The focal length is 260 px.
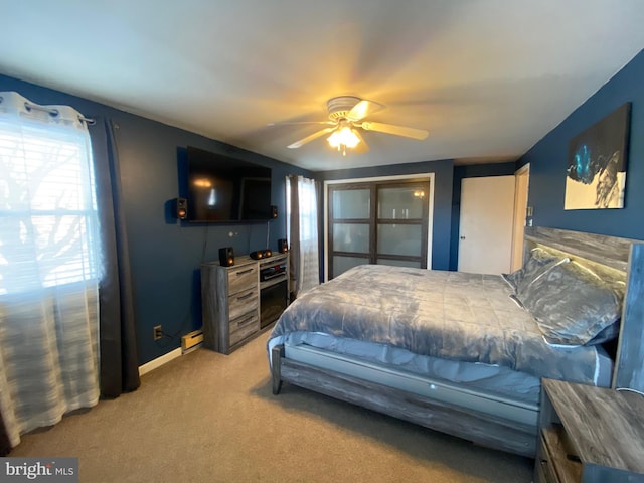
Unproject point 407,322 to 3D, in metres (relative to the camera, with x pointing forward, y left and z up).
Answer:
(1.71, -0.55, -0.53)

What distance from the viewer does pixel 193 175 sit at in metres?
2.62

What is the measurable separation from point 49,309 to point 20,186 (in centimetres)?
81

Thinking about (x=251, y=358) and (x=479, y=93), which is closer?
(x=479, y=93)

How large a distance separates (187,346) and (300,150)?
2.66m

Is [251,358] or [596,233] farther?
[251,358]

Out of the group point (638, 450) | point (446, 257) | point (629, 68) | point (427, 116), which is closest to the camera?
point (638, 450)

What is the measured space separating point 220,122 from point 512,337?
9.16 ft

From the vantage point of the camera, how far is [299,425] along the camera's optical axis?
180 centimetres

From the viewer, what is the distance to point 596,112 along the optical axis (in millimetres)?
1827

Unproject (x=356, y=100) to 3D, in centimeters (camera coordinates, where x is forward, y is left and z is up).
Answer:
(189, -25, 102)

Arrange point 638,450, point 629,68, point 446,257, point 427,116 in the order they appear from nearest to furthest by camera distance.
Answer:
point 638,450 → point 629,68 → point 427,116 → point 446,257

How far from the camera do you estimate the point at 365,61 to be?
147 cm

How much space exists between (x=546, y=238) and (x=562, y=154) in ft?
2.52

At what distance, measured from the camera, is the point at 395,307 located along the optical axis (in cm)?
191

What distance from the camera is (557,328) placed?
144cm

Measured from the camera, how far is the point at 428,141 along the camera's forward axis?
10.1ft

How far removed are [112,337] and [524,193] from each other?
5023mm

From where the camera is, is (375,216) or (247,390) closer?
(247,390)

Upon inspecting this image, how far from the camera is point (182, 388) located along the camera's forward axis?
2.18 meters

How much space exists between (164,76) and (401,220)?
3845 millimetres

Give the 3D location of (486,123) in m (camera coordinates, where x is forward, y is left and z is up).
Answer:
(2.48, -1.55, 1.12)

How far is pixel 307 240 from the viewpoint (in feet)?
15.2
